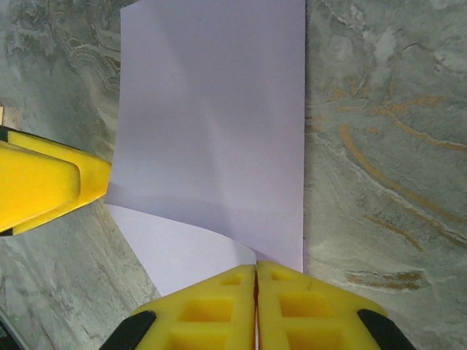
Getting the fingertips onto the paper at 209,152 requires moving 0.8 in left, 0.7 in up and 2.1 in forward.
